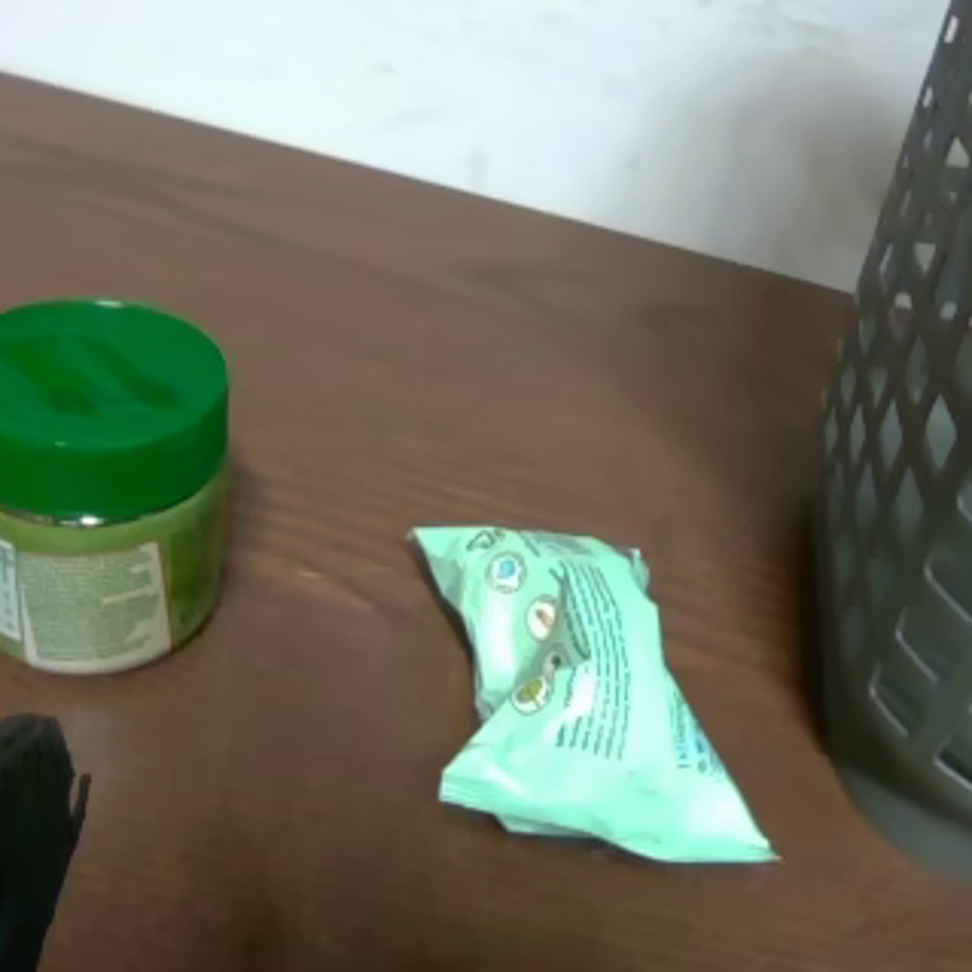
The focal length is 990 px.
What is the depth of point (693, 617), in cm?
34.8
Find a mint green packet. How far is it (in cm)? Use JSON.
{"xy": [586, 760], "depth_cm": 24.1}
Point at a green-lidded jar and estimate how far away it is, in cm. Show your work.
Position in the image: (86, 379)
Opposite edges: (86, 303), (86, 671)
Apparent size = 671 - 303 = 368 px
Actual size ~ 9.8 cm
Distance = focal length * actual size / apparent size = 990 * 9.8 / 368 = 26.4 cm
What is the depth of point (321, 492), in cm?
35.5
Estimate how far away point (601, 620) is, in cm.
26.3
